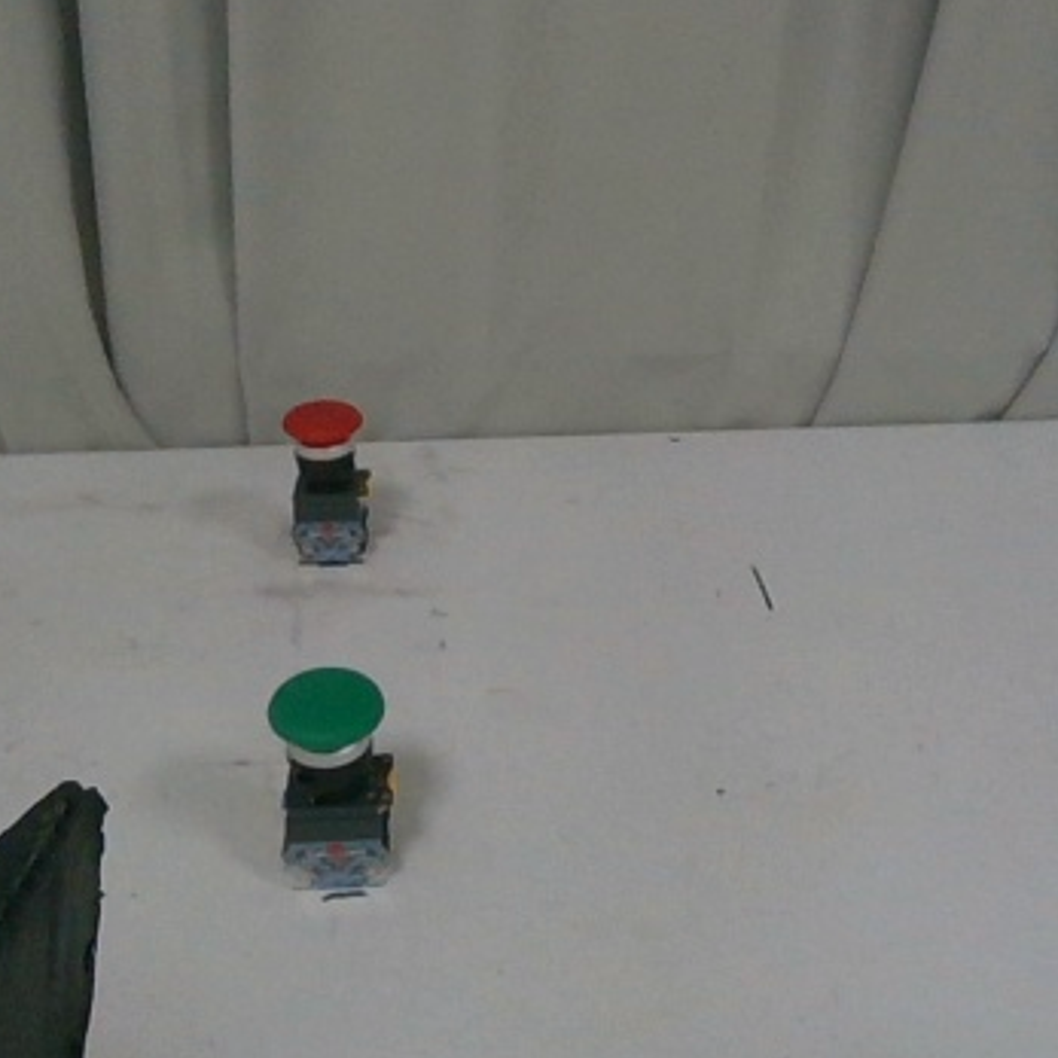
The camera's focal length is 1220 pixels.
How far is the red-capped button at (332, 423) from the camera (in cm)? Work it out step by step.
Real size ≈ 3.6 cm
Opposite edges: (285, 423), (361, 423)
Size in pixels = 361 − 285 = 76 px
Distance = focal length × real size ÷ size in pixels = 1220 × 3.6 ÷ 76 = 57.8 cm
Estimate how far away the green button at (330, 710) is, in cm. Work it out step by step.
Real size ≈ 3.7 cm
Opposite edges: (269, 710), (382, 710)
Size in pixels = 382 − 269 = 113 px
Distance = focal length × real size ÷ size in pixels = 1220 × 3.7 ÷ 113 = 39.9 cm
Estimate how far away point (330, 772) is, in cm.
40.1
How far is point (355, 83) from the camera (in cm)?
58.2
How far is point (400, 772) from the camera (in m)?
0.48
